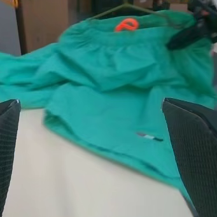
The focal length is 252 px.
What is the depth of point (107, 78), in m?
0.423
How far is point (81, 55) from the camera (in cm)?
45.6
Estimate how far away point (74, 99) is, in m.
0.411
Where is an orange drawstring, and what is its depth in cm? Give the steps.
Position in the image: (125, 25)
Edge pixels: (117, 25), (138, 24)
Size in pixels = sqrt((138 - 117)**2 + (25 - 24)**2) = 21 px
Physical size ~ 3.7 cm
Depth = focal length * physical size / size in pixels = 252 * 3.7 / 21 = 44.4 cm
